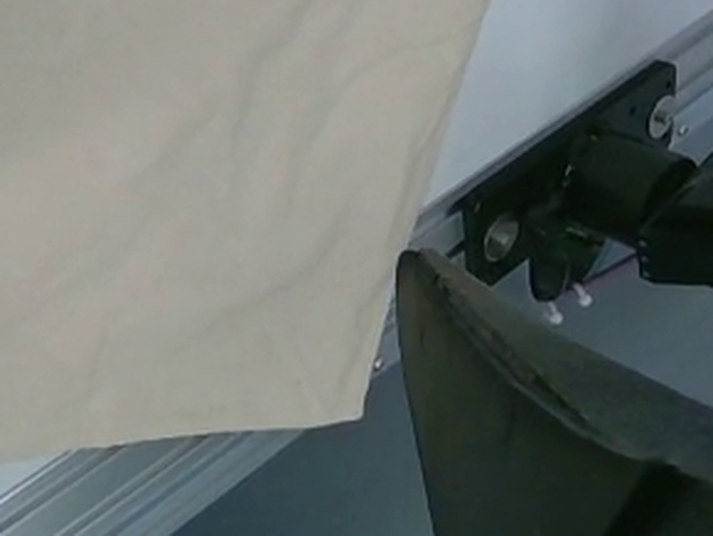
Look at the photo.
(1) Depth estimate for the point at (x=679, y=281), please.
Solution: About 55.4cm
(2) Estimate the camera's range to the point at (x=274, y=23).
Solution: About 39.8cm
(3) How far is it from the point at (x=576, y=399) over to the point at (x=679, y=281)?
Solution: About 48.7cm
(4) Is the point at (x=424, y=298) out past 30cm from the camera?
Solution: Nope
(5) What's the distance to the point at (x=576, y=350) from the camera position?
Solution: About 10.5cm
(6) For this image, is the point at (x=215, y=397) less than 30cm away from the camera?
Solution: Nope
